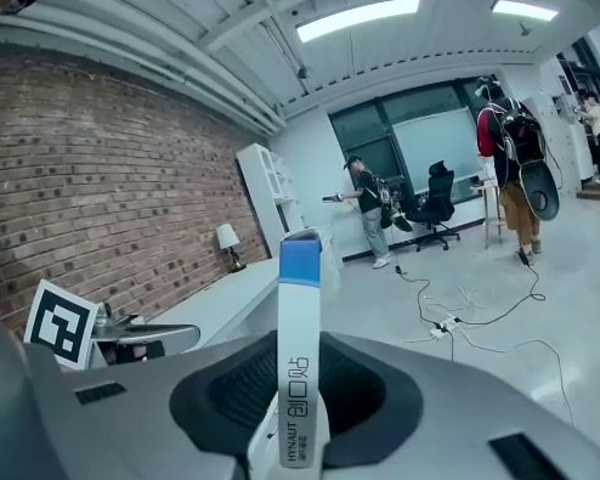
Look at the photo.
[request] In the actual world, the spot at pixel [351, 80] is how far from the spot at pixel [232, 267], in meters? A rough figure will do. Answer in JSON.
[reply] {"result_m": 3.5}
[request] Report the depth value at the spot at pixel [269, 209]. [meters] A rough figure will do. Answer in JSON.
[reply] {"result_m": 2.1}
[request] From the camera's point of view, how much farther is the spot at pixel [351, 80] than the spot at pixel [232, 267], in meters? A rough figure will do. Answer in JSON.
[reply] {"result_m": 1.0}
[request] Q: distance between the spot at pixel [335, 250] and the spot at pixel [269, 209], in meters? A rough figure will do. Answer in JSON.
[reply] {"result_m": 1.2}
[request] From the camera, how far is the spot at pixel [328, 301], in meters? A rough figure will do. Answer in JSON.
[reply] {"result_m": 2.0}
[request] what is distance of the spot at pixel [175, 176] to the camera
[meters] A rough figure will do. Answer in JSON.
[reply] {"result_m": 1.2}
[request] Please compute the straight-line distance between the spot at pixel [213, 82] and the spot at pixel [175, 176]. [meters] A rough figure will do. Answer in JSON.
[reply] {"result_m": 1.2}
